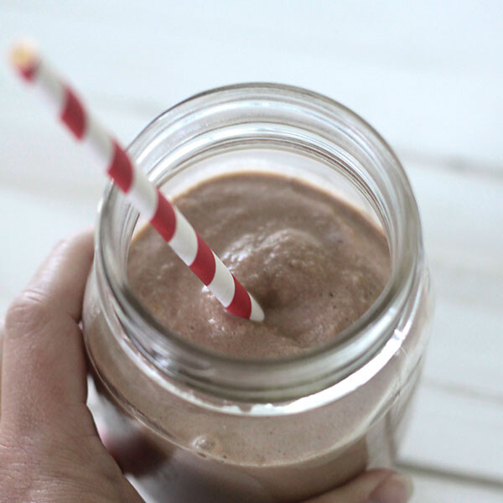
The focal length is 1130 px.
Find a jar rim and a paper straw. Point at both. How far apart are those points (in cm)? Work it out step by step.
Jar rim: pixel (299, 365), depth ≈ 27.5 cm
Paper straw: pixel (137, 187), depth ≈ 26.3 cm
Difference in the image plane ≈ 5.7 cm
Depth difference = 27.5 - 26.3 = 1.2 cm
Straight-line distance = √(difference in the image plane² + depth difference²) = √(5.7² + 1.2²) = 5.8 cm
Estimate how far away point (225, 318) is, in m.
0.311
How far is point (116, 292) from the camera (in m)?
0.284
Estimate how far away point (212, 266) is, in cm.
29.2
